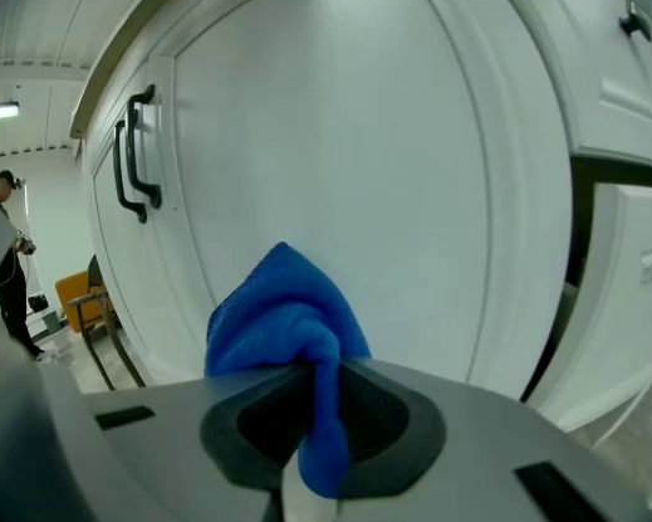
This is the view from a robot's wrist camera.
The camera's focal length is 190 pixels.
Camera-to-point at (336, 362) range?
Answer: 0.096 meters
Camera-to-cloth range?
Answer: 0.097 meters
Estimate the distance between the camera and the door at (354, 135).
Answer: 0.082 meters
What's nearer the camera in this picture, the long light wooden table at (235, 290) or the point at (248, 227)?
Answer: Can't see any long light wooden table
